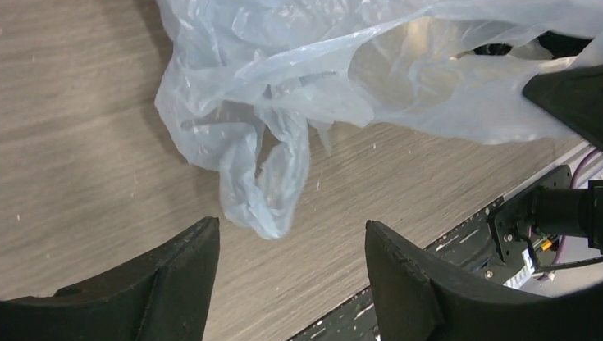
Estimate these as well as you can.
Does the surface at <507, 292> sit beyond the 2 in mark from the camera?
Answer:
yes
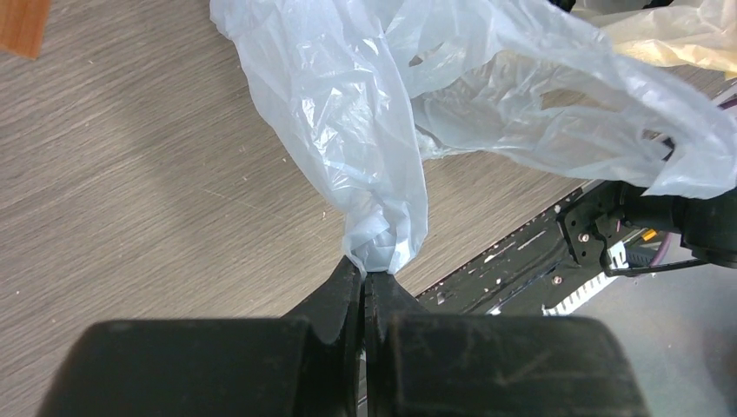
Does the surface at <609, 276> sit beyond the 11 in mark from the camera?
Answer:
yes
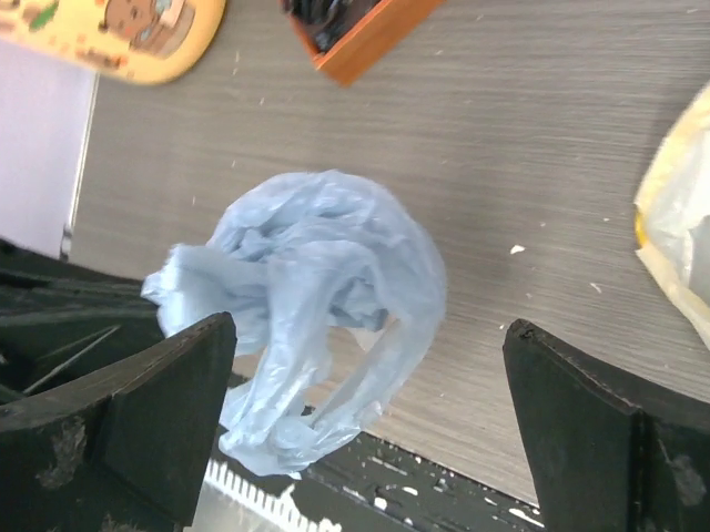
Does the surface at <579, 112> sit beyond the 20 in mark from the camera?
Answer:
no
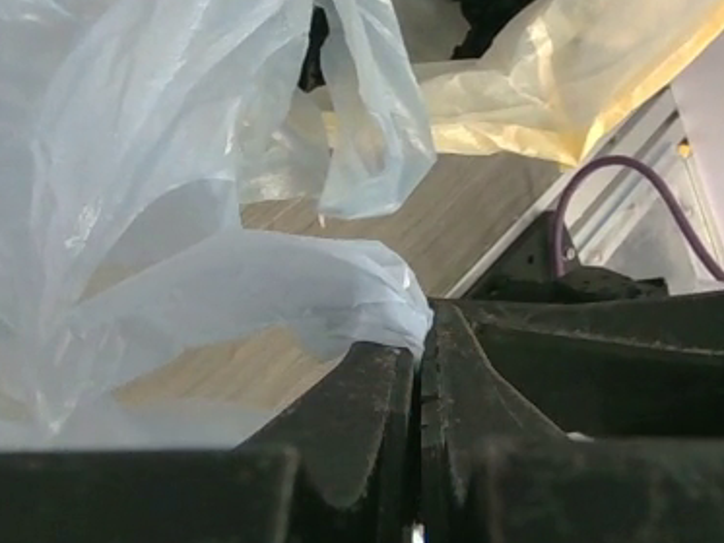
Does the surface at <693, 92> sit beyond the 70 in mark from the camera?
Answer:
no
